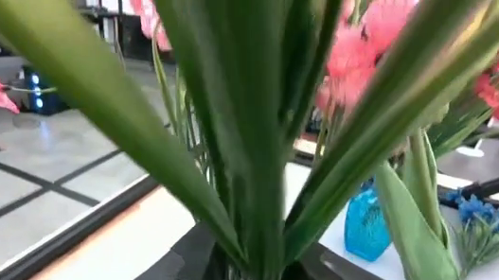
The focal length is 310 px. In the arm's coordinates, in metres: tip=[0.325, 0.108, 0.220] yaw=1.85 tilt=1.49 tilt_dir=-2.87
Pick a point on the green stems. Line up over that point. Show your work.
Green stems: pixel (247, 190)
Going straight down, the gripper lands: below the image
Offset right in the image: about -0.005 m
Offset up in the image: about -0.032 m (as if seen from straight overhead; perspective puts the point's pixel above the landing spot)
Image right, in the arm's axes = (cos(yaw), sin(yaw)) = (cos(1.85), sin(1.85)) = (-0.276, 0.961)
Image up, in the arm's axes = (-sin(yaw), cos(yaw)) = (-0.961, -0.276)
Move = offset right * image right + offset up * image up = -0.005 * (-0.276, 0.961) + (-0.032) * (-0.961, -0.276) = (0.032, 0.004) m
Target = tip + move = (0.325, 0.108) + (0.032, 0.004) = (0.357, 0.112) m
Length of the move = sqrt(0.032^2 + 0.004^2) = 0.032 m
Lined up to begin with (within 0.02 m)? 0.032 >= 0.02, so no
